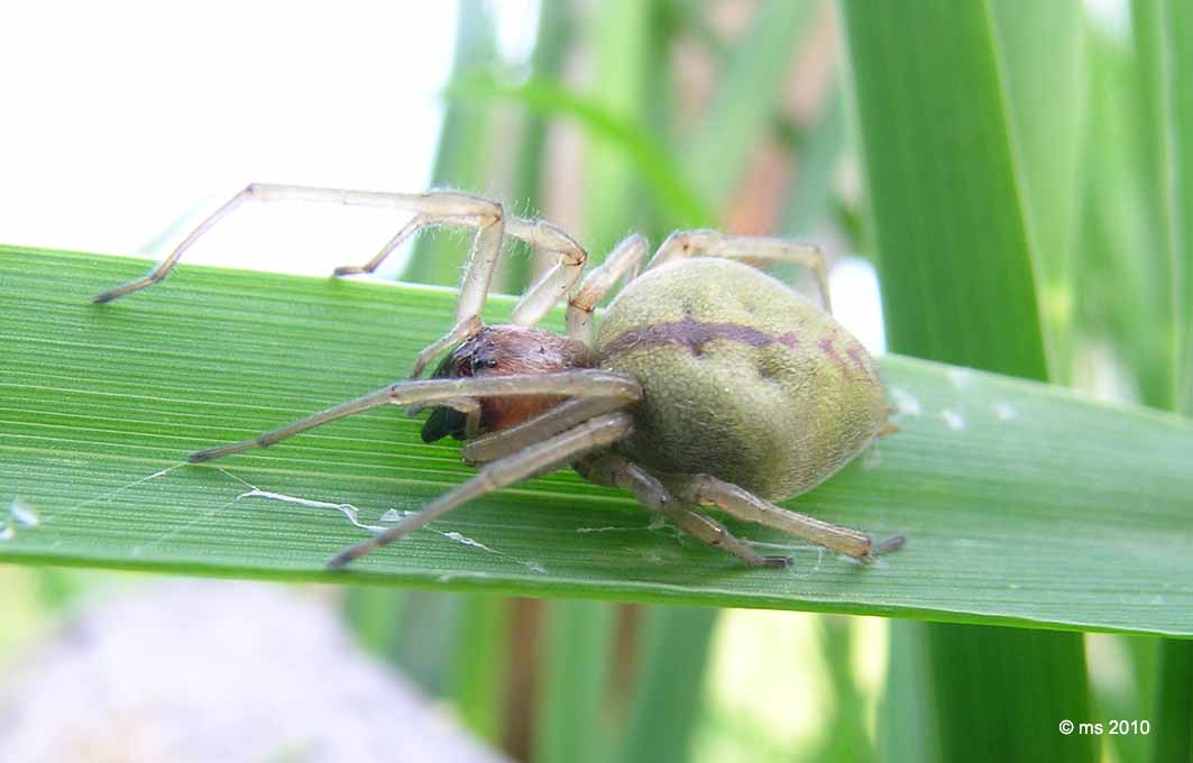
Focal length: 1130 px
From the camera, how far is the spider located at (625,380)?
0.034 metres
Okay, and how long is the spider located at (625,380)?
0.024 metres
